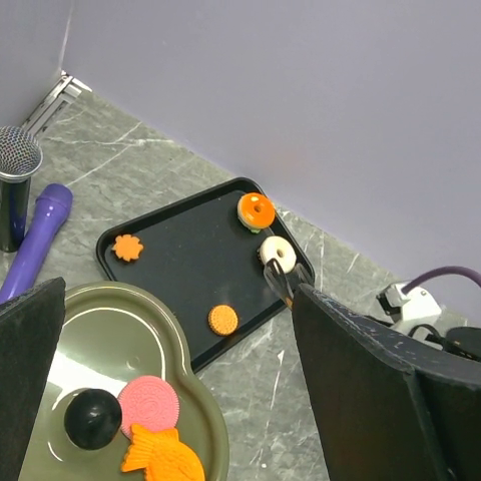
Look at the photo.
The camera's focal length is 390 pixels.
Prompt: Does the orange fish pastry @ column 157, row 453 appear on the left or right relative to the tool tip?
(A) left
(B) right
Response: (A) left

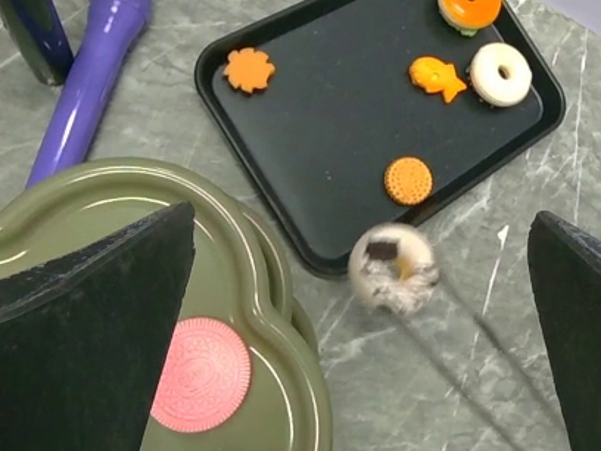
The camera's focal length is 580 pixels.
Prompt: Does the orange flower cookie @ column 248, row 70 appear on the left or right relative to the tool tip?
(A) left
(B) right
Response: (A) left

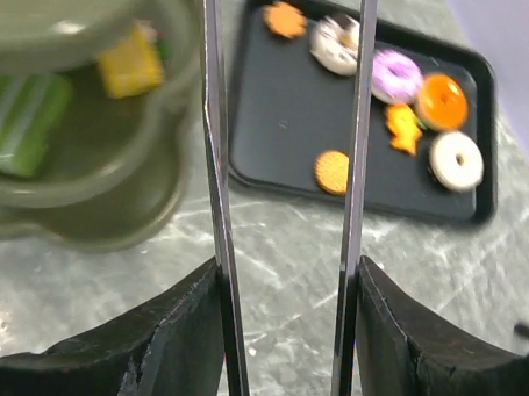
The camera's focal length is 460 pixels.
Prompt: Does the black tray @ column 290, row 106 appear on the left or right relative to the tool tip?
(A) right
(B) left
Response: (B) left

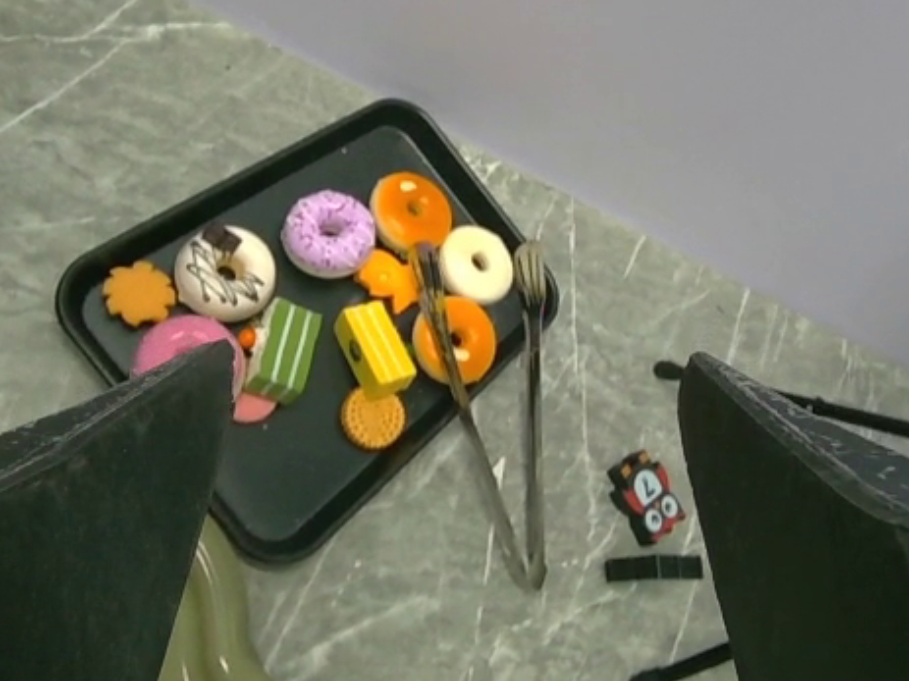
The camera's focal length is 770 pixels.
Prompt: Does the white donut @ column 222, row 285 appear on the left or right relative to the tool tip?
(A) right
(B) left
Response: (B) left

